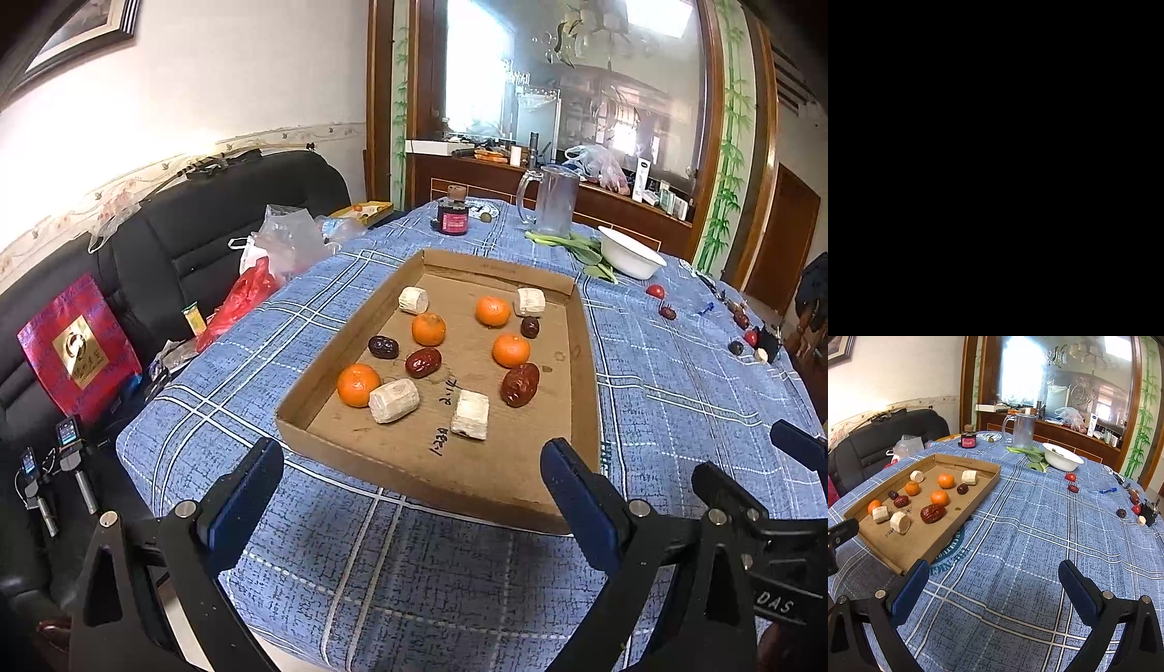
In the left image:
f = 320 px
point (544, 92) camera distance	96.9 cm
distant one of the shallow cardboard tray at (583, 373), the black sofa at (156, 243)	the black sofa
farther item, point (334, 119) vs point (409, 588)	point (334, 119)
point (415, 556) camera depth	15.0 cm
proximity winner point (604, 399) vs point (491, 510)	point (491, 510)
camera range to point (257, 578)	12.6 cm
